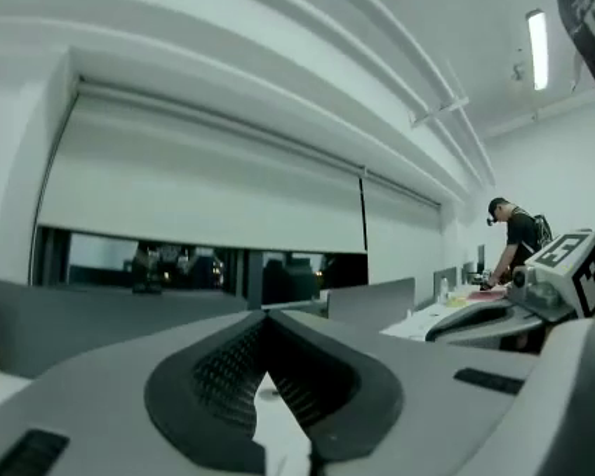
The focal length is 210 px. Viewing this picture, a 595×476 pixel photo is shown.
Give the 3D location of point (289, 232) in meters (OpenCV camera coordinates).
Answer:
(-0.039, -0.028, 1.080)

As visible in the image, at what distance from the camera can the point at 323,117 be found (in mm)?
1032

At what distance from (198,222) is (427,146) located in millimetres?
2038

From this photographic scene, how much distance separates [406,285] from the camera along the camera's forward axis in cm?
120.7

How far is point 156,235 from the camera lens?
0.694m

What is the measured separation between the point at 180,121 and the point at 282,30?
28.35 inches

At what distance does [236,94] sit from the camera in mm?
744

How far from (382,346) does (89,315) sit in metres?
0.589

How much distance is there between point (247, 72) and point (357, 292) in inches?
44.20

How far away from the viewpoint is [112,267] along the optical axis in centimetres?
68.0

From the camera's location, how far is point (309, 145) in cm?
118.5

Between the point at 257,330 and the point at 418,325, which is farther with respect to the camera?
the point at 418,325

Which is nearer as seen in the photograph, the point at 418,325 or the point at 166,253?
the point at 166,253

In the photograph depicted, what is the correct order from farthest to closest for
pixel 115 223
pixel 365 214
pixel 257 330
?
pixel 365 214 → pixel 115 223 → pixel 257 330

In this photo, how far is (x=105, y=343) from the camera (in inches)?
14.21

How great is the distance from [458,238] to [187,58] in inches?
123.34

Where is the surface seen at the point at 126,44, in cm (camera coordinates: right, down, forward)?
(-61.5, -71.7, 43.3)

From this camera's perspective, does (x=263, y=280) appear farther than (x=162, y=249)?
Yes

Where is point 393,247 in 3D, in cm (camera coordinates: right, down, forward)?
(78.9, 9.0, 171.3)

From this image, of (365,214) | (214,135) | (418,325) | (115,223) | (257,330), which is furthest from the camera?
(365,214)

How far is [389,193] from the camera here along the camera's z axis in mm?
1774

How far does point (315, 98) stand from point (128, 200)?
3.427 feet

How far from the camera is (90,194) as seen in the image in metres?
0.540
